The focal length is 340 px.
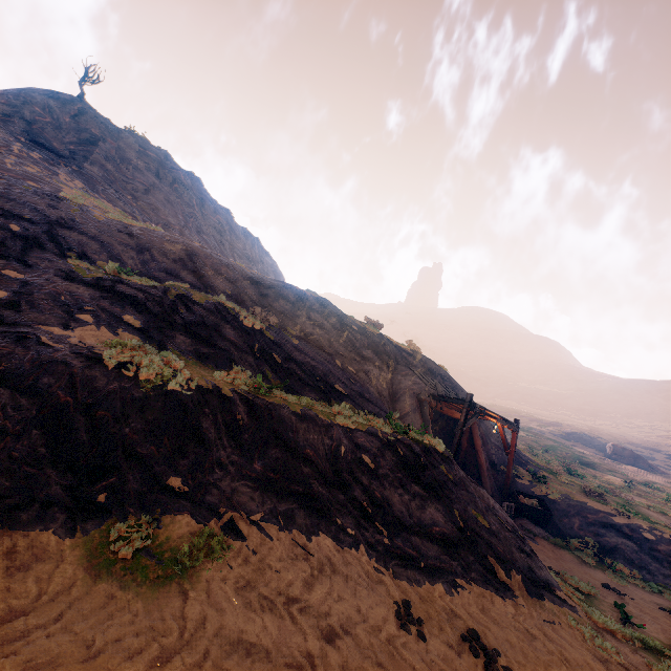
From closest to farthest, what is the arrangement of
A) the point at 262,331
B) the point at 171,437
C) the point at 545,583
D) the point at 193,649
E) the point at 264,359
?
the point at 193,649 → the point at 171,437 → the point at 545,583 → the point at 264,359 → the point at 262,331

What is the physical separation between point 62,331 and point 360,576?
7.23 metres

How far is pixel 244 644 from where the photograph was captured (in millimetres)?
3473

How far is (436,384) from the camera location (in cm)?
1788

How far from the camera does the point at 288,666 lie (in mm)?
3416

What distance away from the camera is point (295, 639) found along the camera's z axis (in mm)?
3754

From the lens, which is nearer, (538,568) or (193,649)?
(193,649)

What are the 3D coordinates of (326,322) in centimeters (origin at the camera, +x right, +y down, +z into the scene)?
(-44, -65, 1666)

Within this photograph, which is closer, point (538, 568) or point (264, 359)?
point (538, 568)

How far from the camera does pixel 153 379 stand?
6.03 m

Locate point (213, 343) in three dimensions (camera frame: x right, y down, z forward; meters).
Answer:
(-3.44, 0.22, 9.44)

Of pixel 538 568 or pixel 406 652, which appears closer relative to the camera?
pixel 406 652

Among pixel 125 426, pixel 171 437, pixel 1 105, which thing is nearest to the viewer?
pixel 125 426

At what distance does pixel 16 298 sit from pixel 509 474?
20186mm

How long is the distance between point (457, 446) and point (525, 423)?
6283cm

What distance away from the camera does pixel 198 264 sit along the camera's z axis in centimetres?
1453

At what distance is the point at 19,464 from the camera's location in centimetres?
436

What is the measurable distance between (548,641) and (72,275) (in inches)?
521

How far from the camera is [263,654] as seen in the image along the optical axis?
3.41m

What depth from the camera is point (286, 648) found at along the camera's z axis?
11.8ft

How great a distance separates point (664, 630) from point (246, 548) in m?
11.2

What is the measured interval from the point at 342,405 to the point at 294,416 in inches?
115

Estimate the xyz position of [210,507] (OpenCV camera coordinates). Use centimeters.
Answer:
(-192, 264, 514)
